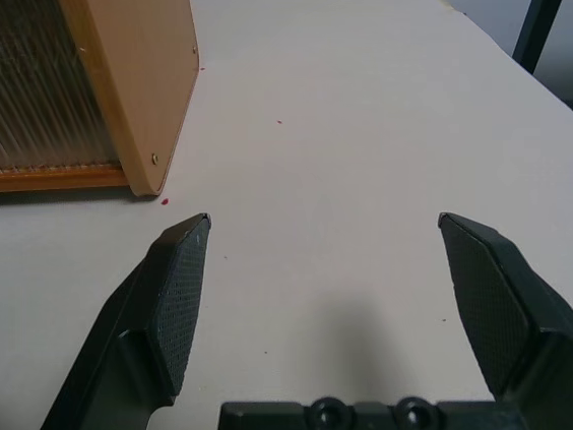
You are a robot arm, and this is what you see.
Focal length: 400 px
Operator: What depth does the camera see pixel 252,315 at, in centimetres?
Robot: 15.4
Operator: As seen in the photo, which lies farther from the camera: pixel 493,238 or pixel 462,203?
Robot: pixel 462,203
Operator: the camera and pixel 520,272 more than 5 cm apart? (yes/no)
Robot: yes
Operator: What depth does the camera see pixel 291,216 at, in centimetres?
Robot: 18.9
